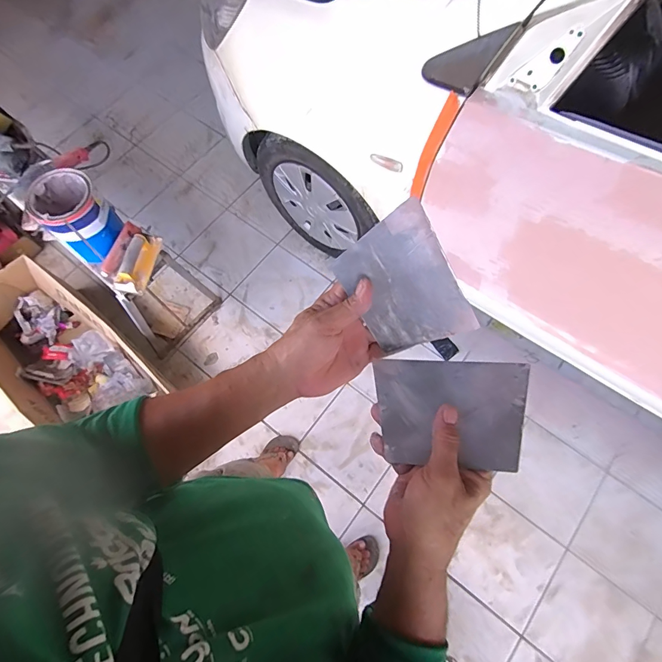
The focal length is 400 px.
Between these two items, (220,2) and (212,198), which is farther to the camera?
(212,198)

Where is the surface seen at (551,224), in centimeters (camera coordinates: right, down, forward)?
(46.6, -22.4, 84.2)

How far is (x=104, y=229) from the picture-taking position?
1.097 metres

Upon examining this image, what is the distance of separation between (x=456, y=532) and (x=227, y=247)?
64.05 inches

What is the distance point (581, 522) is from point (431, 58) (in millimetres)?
1447

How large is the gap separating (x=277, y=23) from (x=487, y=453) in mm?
1105

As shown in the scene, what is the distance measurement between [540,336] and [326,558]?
1.073m

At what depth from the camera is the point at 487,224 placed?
3.099 ft

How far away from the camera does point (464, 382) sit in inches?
14.94

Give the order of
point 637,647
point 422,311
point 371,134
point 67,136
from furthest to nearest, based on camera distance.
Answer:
point 67,136 > point 637,647 > point 371,134 > point 422,311

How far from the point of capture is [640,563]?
1.297 meters

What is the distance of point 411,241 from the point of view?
358 millimetres

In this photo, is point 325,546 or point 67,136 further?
point 67,136

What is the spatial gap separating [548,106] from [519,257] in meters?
0.343

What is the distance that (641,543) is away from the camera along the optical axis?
1.323 meters

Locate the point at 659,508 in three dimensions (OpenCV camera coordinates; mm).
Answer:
(1139, 615, 1381)

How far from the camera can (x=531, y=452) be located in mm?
1376

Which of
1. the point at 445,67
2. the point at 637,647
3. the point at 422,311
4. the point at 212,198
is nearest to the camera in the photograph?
the point at 422,311

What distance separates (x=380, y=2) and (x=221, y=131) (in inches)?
53.76

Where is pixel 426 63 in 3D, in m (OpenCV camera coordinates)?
(0.191, -0.533, 0.793)

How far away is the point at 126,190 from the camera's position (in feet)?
6.113

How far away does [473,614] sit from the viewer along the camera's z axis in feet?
3.912
